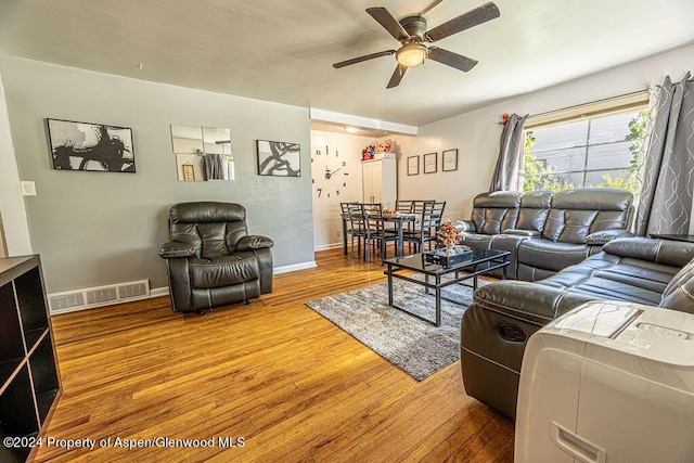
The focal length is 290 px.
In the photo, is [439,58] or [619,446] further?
[439,58]

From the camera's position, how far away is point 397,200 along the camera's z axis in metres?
6.05

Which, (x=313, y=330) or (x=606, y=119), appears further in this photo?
(x=606, y=119)

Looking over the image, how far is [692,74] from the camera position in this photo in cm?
273

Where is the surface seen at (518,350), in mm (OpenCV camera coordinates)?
(693, 481, 1170)

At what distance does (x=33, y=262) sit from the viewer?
4.71ft

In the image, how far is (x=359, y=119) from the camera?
4641 mm

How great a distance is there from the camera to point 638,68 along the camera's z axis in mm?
3016

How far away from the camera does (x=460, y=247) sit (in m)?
2.68

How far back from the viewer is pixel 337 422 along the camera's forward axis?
4.48 feet

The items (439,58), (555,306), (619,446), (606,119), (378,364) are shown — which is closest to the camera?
(619,446)

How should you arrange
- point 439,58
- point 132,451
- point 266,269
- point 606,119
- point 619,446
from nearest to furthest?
1. point 619,446
2. point 132,451
3. point 439,58
4. point 266,269
5. point 606,119

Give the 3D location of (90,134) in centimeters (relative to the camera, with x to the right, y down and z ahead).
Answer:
(-245, -92, 277)

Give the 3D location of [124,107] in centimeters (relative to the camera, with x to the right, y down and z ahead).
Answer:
(-224, -124, 291)

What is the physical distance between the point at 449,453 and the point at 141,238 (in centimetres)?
332

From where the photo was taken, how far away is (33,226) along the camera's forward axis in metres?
2.62

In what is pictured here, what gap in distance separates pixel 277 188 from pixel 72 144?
2.03 metres

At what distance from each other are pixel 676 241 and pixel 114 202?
483cm

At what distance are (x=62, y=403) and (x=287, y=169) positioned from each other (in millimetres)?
3075

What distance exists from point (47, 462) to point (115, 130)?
9.11 feet

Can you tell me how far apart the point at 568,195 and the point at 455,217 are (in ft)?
5.79

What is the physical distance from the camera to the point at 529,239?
3258 millimetres

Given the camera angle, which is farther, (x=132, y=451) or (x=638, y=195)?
(x=638, y=195)
